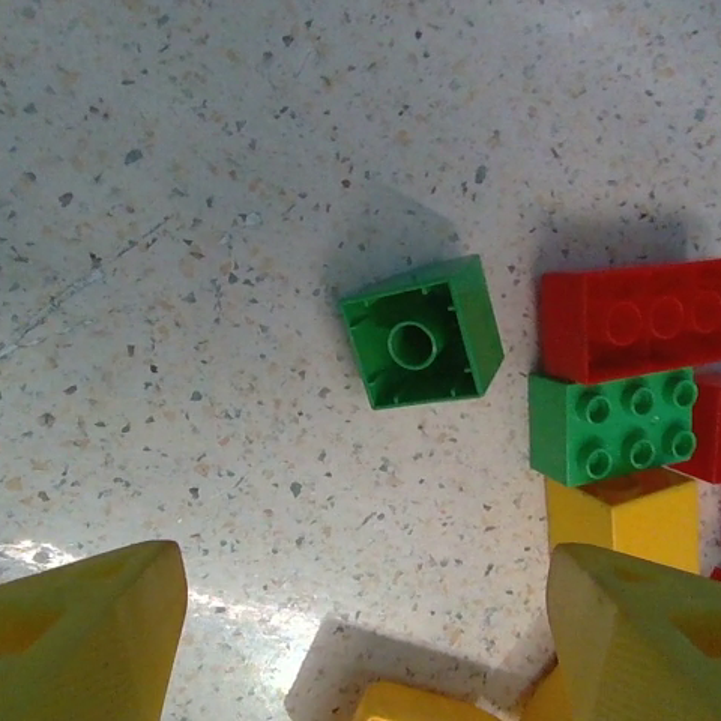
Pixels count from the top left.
Q: Does a push to the left in the image carry the red lego at (x=646, y=314) toward or away from the upturned green lego at (x=418, y=335)?
A: toward
Q: If the upturned green lego at (x=418, y=335) is going to bump into the red lego at (x=646, y=314) by moving sideways, it has to move which way in the picture, left or right?
A: right
